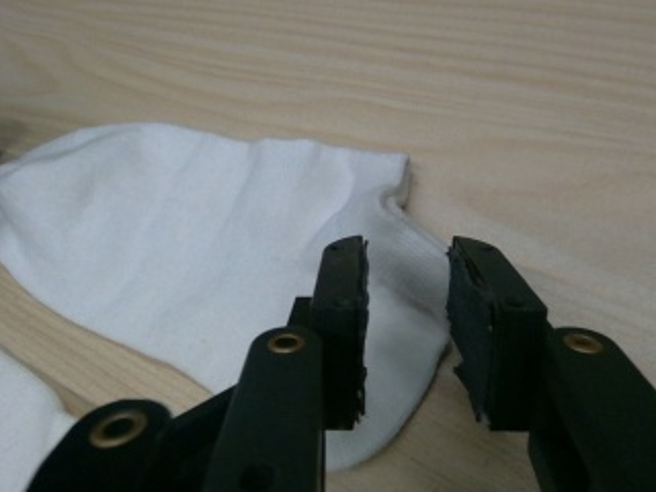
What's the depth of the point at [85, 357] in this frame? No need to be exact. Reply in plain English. Roughly 15 centimetres.
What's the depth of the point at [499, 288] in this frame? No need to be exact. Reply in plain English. Roughly 7 centimetres.
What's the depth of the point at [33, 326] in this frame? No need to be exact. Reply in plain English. Roughly 16 centimetres.
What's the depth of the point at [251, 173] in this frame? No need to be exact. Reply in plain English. Roughly 16 centimetres.
